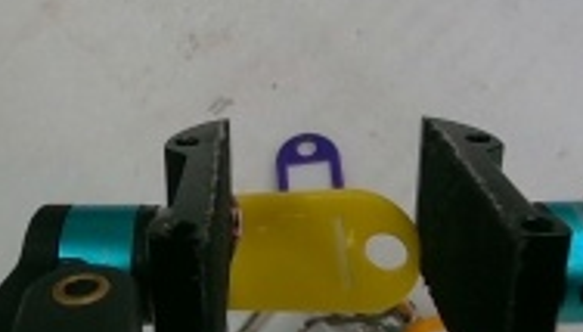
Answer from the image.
Question: Would you say pixel (116, 10) is behind pixel (268, 218), depth-wise, from the camera's view? (Y/N)
Answer: Y

Question: what is distance of the yellow key tag located at (305, 246) to the camera
(Unit: centimetres) Round it. Leave out the unit.
Answer: 12

Question: Which object has the greater depth, pixel (122, 150) or pixel (44, 1)?
Answer: pixel (44, 1)

Question: Work out how far pixel (435, 134) is from the camera's viewpoint. (Unit: centimetres) Round it. Leave out the unit.
Answer: 11

